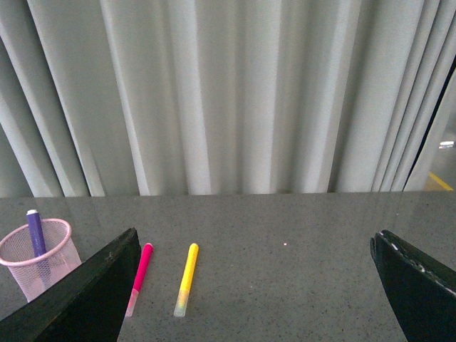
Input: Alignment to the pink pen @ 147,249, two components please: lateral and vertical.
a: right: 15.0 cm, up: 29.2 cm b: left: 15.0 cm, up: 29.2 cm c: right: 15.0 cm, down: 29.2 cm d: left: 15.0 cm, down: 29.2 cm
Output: d
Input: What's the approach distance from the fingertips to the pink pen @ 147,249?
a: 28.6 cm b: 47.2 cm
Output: a
